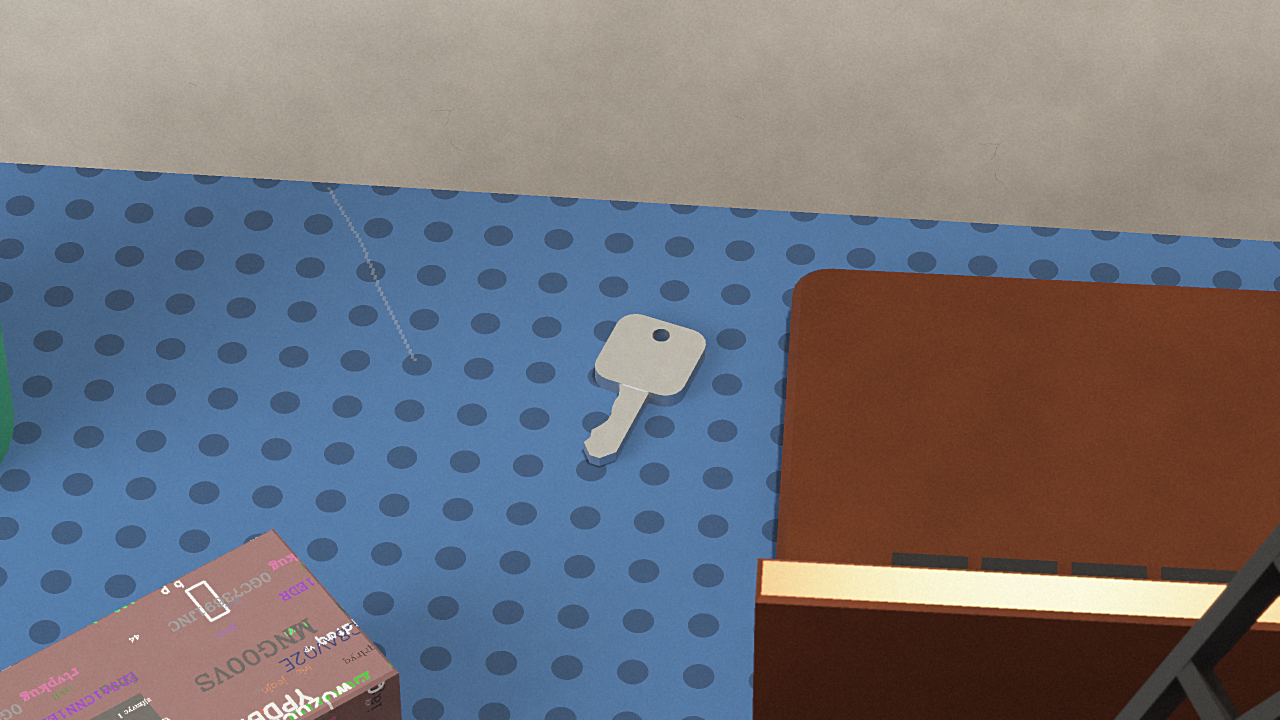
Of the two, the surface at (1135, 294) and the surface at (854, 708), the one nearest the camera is the surface at (854, 708).
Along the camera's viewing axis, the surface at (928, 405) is 98 cm out.
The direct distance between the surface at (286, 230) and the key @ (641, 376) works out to 10 cm.
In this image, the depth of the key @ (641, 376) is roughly 100 cm.
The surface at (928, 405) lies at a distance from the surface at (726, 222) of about 8 cm.
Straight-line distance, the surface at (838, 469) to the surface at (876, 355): 3 cm.
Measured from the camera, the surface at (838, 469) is 97 cm away.
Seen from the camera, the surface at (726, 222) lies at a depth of 104 cm.
